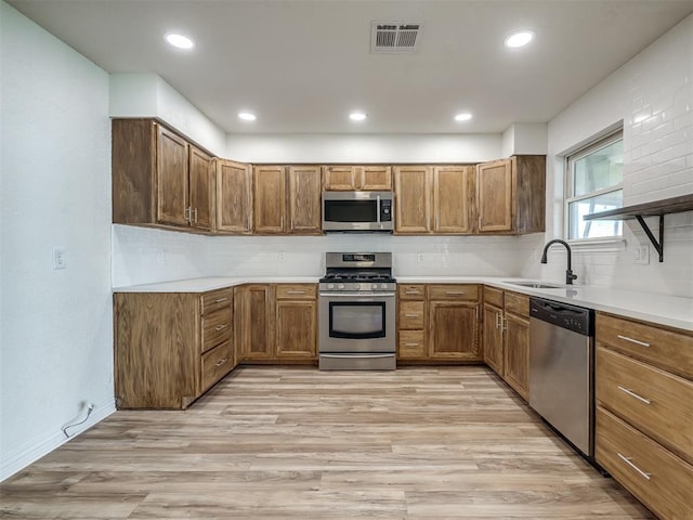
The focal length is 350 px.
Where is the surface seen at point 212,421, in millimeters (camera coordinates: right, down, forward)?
(-936, 1133, 2430)

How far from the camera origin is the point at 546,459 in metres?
1.96

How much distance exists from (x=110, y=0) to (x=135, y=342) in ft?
7.09

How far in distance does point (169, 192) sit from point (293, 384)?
1.97 meters

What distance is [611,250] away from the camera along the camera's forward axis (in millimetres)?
2629

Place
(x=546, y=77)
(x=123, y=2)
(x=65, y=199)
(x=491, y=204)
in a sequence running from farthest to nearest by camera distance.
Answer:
(x=491, y=204) → (x=546, y=77) → (x=65, y=199) → (x=123, y=2)

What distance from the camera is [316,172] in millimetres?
3904

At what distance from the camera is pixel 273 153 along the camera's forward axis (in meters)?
3.95

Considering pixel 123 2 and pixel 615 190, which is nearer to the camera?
pixel 123 2

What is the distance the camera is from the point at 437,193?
12.8 feet

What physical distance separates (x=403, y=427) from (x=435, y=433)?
22 cm

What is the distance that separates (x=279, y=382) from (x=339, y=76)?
2.65 meters

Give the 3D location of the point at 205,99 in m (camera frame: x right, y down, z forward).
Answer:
(-1.24, -1.41, 3.04)

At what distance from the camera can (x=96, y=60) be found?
2424 mm

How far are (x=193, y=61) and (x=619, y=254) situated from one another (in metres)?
3.35

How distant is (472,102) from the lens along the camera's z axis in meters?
3.08

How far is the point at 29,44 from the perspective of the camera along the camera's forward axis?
1990 millimetres

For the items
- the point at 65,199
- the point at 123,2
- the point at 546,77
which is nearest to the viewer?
the point at 123,2

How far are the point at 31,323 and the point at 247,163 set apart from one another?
254cm

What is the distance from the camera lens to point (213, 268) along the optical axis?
165 inches

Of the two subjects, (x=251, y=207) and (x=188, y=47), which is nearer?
(x=188, y=47)

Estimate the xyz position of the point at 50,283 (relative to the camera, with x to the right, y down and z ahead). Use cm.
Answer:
(-179, 14, 210)

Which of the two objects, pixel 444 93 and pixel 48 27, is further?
pixel 444 93
